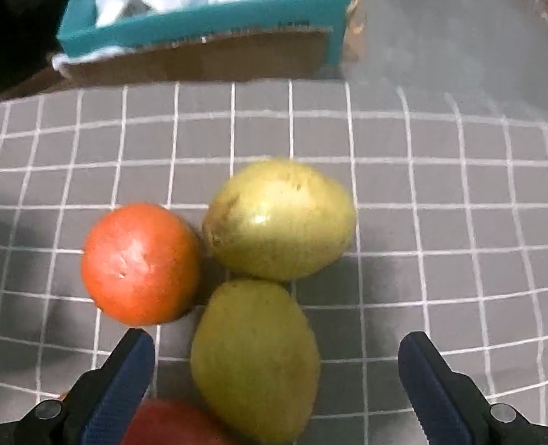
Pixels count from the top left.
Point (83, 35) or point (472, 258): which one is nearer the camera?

point (472, 258)

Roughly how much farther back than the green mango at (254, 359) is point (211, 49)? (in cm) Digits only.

25.9

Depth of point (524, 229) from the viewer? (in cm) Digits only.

22.4

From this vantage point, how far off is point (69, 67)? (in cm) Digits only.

39.0

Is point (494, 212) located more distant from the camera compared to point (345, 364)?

Yes

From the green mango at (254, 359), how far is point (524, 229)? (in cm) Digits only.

21.0

